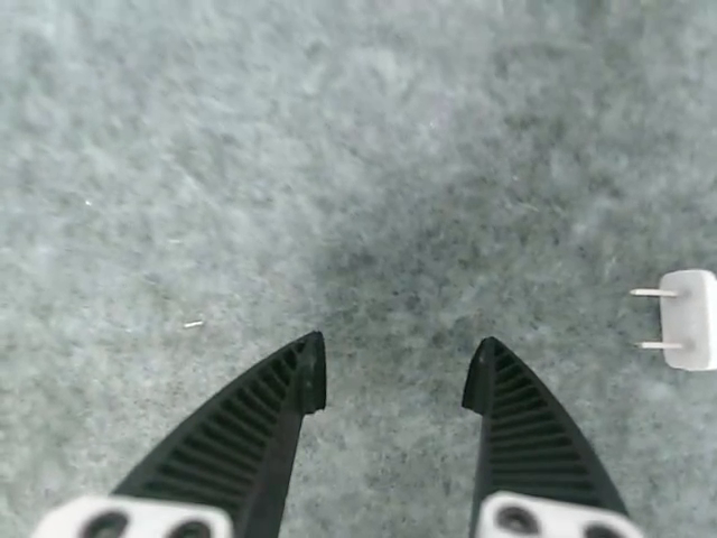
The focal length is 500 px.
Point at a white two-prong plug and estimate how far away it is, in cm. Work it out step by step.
Location: (686, 319)
Opposite edges: (673, 272), (673, 367)
Span in the image = 367 − 272 = 95 px
Actual span ≈ 2.4 cm
Distance from the camera = focal length × actual span ÷ span in the image = 500 × 2.4 ÷ 95 = 12.6 cm
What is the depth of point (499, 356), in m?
0.12
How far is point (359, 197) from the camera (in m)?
0.13
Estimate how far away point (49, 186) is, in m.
0.13
